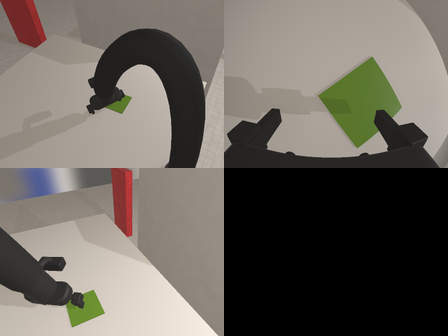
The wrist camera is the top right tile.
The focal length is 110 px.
point column 252, row 22 camera distance: 12 cm
farther of point column 364, row 39 and point column 307, row 151: point column 364, row 39
camera-to-tile at column 360, row 101 distance: 14 cm
point column 272, row 73 distance from lens: 12 cm
